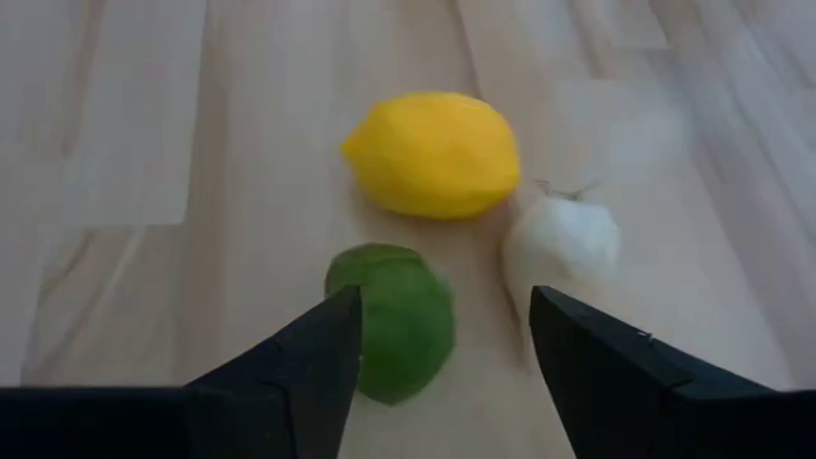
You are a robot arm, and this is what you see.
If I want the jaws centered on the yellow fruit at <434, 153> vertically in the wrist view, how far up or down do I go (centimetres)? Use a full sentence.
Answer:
To line the gripper up with the yellow fruit at <434, 153> in its own frame, it must move 3.0 cm up.
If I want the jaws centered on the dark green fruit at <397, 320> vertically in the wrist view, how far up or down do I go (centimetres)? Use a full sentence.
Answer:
To line the gripper up with the dark green fruit at <397, 320> in its own frame, it must move 1.5 cm down.
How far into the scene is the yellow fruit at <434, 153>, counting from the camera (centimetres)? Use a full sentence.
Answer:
The yellow fruit at <434, 153> lies at roughly 14.5 cm from the camera.
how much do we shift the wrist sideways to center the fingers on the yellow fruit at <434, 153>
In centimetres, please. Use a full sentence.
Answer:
In the left-right direction, the yellow fruit at <434, 153> is displaced from the claw by 0.3 cm left.
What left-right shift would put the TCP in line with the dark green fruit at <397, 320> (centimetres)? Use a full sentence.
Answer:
Laterally, the dark green fruit at <397, 320> lies away from the gripper tips by 1.5 cm left.
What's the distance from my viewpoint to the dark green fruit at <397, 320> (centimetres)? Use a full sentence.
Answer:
The distance between the lens and the dark green fruit at <397, 320> is 12.8 cm.
